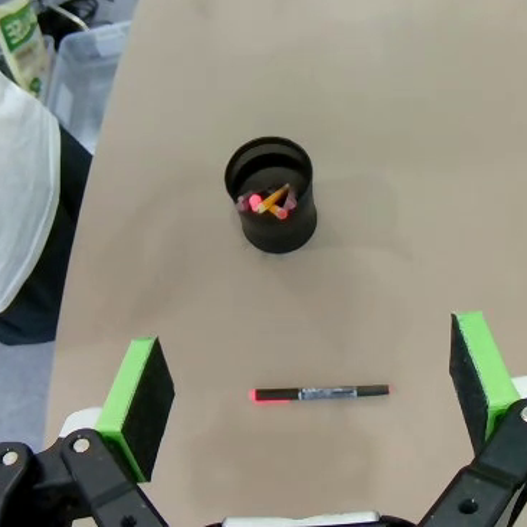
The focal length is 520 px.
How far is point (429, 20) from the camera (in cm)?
68.9
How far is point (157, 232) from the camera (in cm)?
57.1
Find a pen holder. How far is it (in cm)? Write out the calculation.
Pixel: (267, 163)
Edges: (265, 137), (275, 252)
Size in pixels = √((275 − 265)² + (252 − 137)²) = 115 px
Actual size ≈ 11.9 cm
Distance = focal length × actual size ÷ size in pixels = 520 × 11.9 ÷ 115 = 53.8 cm
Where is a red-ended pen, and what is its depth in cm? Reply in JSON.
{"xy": [261, 396], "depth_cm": 47.4}
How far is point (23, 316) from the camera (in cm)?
75.3
